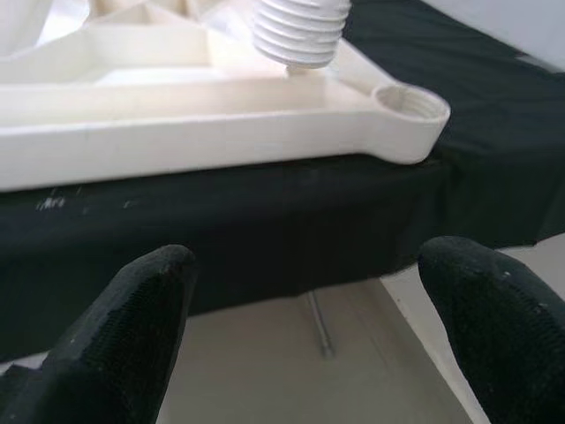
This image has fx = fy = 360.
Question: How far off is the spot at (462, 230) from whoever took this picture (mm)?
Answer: around 322mm

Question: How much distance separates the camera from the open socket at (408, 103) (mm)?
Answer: around 250mm

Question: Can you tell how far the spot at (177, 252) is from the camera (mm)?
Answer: around 92mm

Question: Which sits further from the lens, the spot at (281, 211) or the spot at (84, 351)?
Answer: the spot at (281, 211)

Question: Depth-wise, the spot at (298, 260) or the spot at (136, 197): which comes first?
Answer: the spot at (136, 197)

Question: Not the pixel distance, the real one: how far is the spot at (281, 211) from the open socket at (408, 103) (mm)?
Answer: around 118mm

